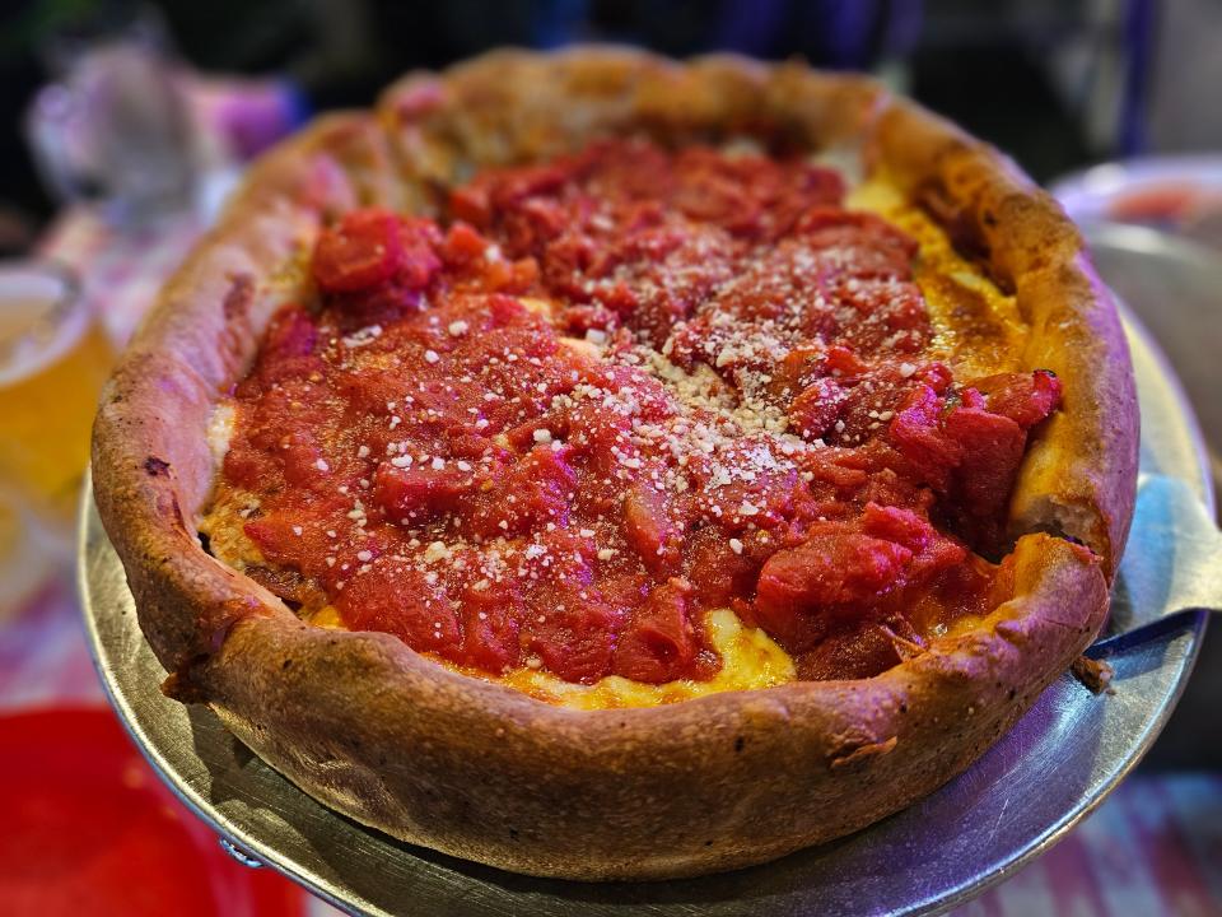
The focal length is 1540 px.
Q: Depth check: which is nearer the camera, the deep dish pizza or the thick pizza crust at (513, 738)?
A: thick pizza crust
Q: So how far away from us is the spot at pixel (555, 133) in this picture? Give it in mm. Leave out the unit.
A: 558
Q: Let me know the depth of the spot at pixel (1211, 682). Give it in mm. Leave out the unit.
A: 501
